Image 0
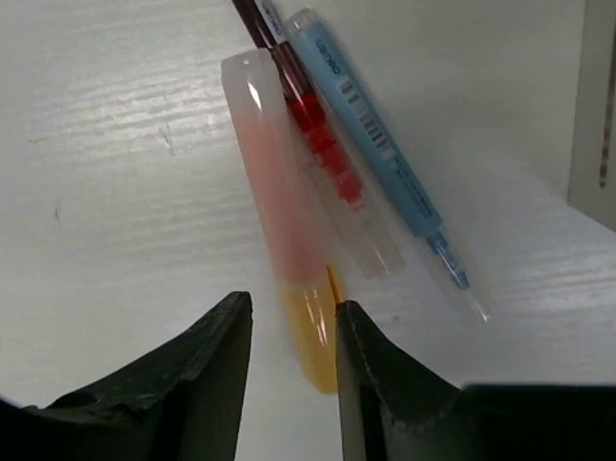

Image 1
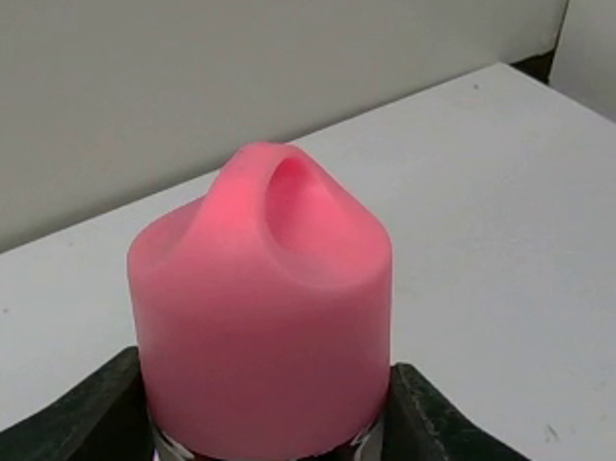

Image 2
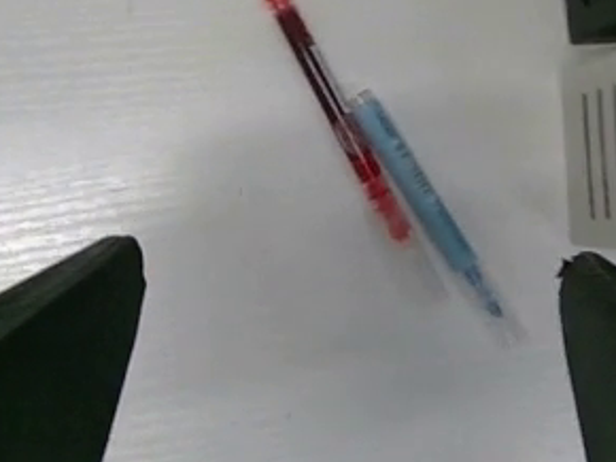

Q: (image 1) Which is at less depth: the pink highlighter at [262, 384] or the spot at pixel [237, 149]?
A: The pink highlighter at [262, 384] is closest.
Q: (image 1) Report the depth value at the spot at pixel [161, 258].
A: Close to 12.3cm.
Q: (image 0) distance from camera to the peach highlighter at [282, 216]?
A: The depth is 17.3cm.
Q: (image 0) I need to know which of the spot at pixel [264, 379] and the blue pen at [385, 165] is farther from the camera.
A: The spot at pixel [264, 379], by depth.
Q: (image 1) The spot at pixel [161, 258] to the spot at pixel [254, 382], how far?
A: Somewhere around 2.5cm.
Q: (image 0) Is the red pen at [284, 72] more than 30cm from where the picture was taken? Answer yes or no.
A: no
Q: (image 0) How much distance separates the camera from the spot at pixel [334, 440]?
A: Somewhere near 21.3cm.
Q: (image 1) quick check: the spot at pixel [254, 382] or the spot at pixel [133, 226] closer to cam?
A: That would be the spot at pixel [254, 382].
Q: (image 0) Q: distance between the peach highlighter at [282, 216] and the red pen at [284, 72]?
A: Around 4.6cm, point to point.
